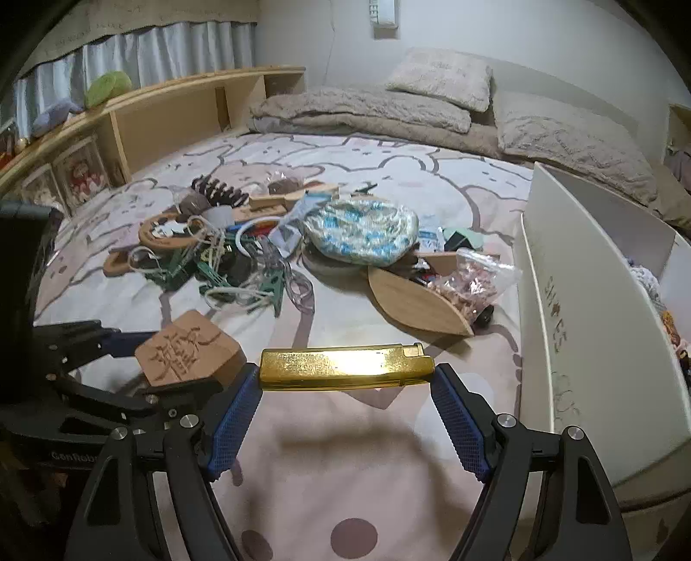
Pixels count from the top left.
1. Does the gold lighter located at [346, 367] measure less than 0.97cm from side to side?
no
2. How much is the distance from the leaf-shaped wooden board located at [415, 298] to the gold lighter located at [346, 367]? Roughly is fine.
~10cm
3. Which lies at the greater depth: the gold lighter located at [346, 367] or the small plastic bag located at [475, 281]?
the small plastic bag
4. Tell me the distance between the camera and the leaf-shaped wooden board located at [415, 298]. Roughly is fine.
~20cm
